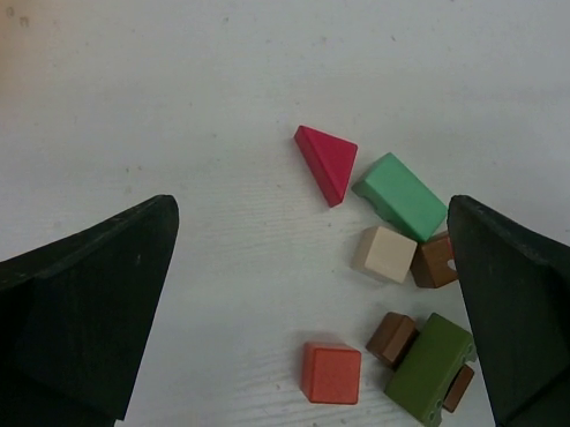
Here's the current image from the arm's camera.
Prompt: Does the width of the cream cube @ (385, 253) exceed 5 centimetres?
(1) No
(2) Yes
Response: (1)

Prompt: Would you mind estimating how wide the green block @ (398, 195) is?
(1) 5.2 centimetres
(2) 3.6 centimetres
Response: (2)

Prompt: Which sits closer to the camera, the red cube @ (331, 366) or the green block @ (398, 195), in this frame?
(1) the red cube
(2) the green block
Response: (1)

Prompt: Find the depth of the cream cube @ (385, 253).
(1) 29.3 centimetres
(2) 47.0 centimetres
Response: (1)

